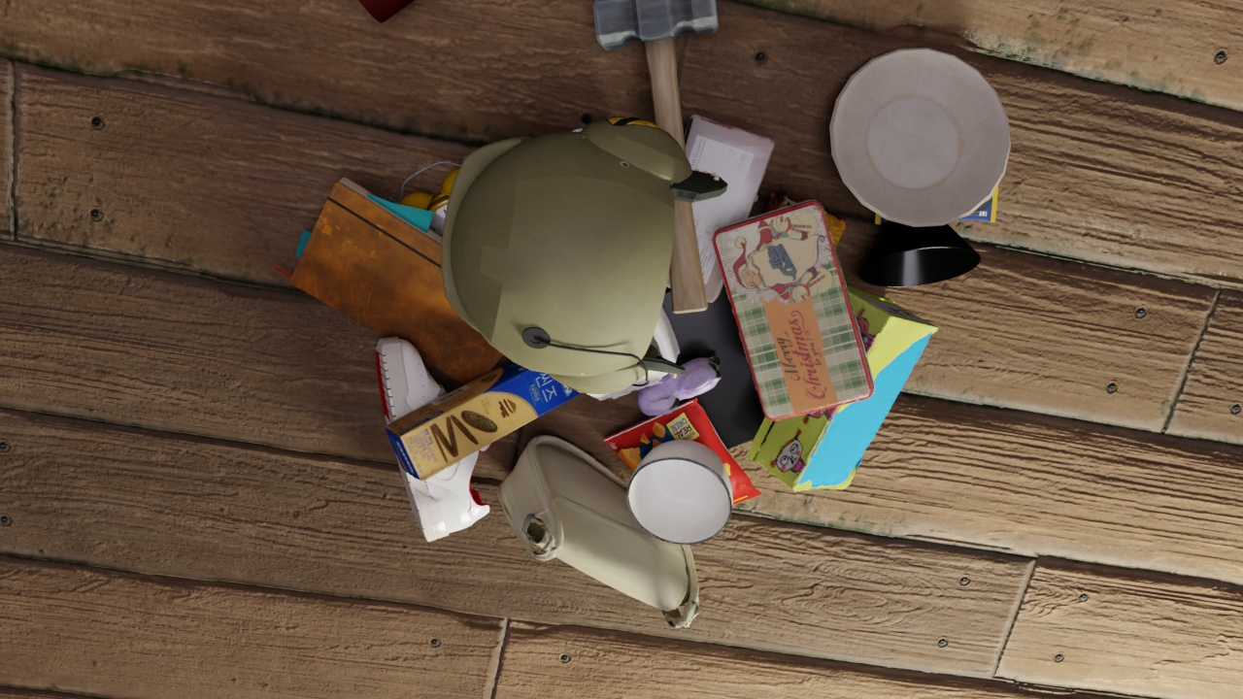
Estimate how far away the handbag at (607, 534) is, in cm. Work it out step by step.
Edge pixels: (502, 482), (698, 611)
True size: about 26.4 cm
Size in pixels = sqrt((698 - 502)^2 + (611 - 482)^2) = 235 px
Focal length: about 890 px
Distance = focal length * true size / size in pixels = 890 * 26.4 / 235 = 100.0 cm
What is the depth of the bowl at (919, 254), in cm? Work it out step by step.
Edge pixels: (865, 254), (980, 260)
True size: about 12.4 cm
Size in pixels = sqrt((980 - 865)^2 + (260 - 254)^2) = 115 px
Distance = focal length * true size / size in pixels = 890 * 12.4 / 115 = 96.0 cm
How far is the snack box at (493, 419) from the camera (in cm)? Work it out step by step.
Edge pixels: (396, 457), (549, 375)
True size: about 18.6 cm
Size in pixels = sqrt((549 - 396)^2 + (457 - 375)^2) = 174 px
Distance = focal length * true size / size in pixels = 890 * 18.6 / 174 = 95.1 cm
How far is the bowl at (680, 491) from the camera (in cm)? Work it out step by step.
Edge pixels: (626, 493), (732, 493)
True size: about 11.7 cm
Size in pixels = 732 - 626 = 106 px
Distance = focal length * true size / size in pixels = 890 * 11.7 / 106 = 98.2 cm
